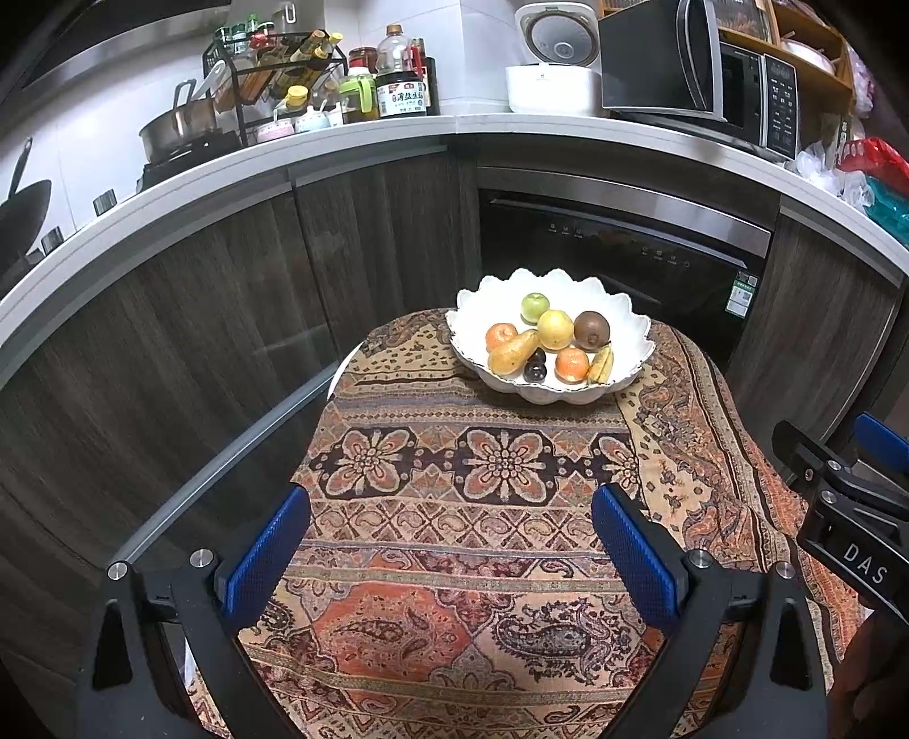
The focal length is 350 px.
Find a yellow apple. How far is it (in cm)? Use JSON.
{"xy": [554, 329], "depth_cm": 46.1}
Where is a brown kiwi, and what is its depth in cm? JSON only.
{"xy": [590, 329], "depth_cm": 45.6}
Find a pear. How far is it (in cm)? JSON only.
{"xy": [511, 354], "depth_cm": 42.3}
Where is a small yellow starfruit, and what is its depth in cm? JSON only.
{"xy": [602, 366], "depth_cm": 41.3}
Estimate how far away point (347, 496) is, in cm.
34.5
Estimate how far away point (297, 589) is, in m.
0.265
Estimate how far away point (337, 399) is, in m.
0.454
